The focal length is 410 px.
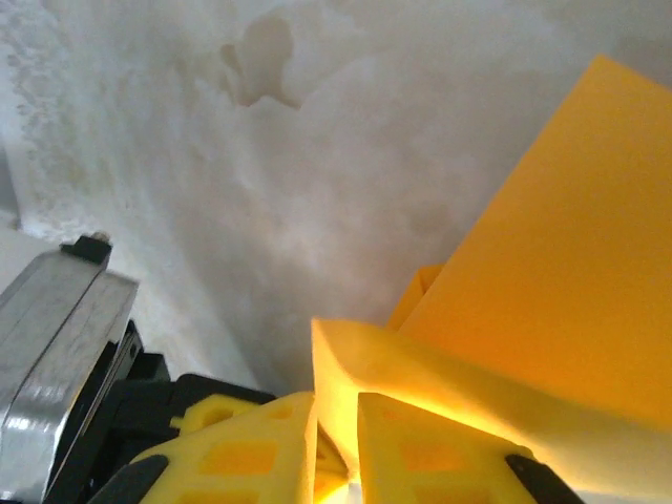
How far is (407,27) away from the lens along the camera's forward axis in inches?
3.79

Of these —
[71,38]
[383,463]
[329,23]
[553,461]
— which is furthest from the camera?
[71,38]

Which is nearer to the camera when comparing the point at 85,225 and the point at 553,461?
the point at 553,461

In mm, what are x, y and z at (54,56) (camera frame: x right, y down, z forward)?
(-196, -140, 284)

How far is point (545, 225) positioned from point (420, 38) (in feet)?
0.168

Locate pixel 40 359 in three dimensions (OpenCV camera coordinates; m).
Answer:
(-0.062, 0.021, 0.085)

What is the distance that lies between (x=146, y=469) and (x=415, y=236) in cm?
7.8

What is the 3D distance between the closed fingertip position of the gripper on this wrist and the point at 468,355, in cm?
3.3

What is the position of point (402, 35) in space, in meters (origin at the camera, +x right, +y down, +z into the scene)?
(0.016, -0.053, 0.098)

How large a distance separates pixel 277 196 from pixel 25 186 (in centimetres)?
46.4

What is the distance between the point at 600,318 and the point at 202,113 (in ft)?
0.509

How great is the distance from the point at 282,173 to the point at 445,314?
7.4 centimetres

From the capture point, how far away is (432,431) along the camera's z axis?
7.1cm

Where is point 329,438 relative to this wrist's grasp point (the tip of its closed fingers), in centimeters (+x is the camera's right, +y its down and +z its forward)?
(-0.3, 2.7, 4.9)

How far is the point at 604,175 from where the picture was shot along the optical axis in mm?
72

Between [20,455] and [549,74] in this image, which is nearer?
[549,74]

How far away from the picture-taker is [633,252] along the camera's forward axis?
0.071m

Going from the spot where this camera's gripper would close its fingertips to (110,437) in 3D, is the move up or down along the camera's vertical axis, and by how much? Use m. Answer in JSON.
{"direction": "down", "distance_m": 0.022}

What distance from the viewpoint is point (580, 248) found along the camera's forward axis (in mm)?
77

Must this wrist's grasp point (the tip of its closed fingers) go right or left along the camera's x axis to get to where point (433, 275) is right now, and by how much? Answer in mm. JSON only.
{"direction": "right", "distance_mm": 24}

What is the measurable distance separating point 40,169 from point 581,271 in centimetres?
46.9

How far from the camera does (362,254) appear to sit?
124mm

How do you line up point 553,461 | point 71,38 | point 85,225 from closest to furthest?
point 553,461, point 71,38, point 85,225

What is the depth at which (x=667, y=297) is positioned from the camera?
2.73 inches

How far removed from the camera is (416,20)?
0.310 feet

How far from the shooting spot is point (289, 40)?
12.4cm
